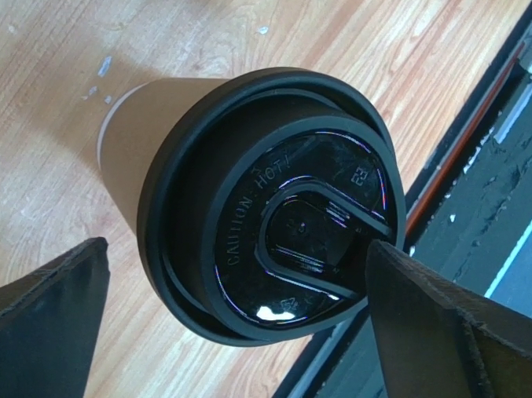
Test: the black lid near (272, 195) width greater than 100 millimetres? No.
